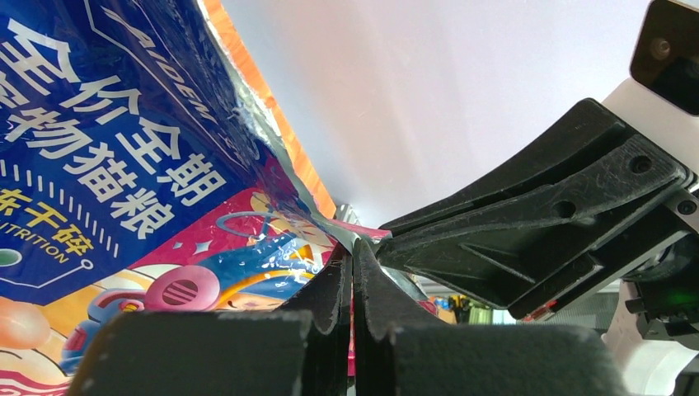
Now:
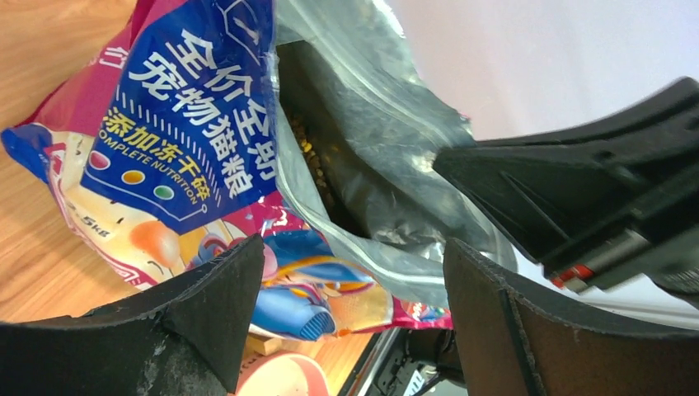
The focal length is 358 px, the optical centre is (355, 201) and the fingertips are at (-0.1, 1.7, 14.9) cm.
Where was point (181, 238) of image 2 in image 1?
[48, 308]
